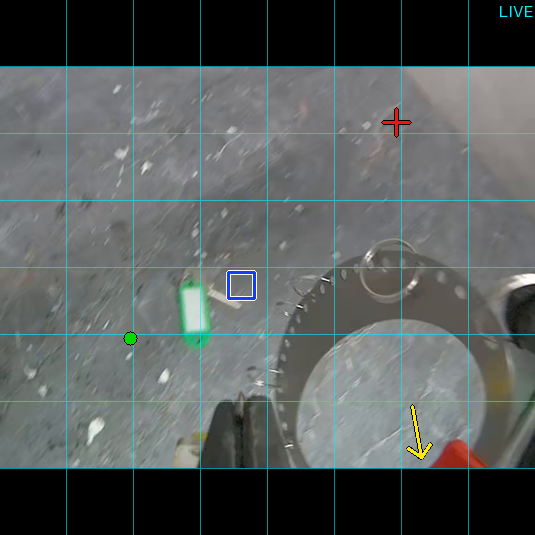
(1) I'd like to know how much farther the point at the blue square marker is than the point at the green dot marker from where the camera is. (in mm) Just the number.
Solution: 59
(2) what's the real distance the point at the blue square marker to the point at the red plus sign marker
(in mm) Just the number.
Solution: 365
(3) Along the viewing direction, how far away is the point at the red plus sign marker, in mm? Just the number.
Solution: 606
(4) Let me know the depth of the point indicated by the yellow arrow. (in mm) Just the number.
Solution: 390
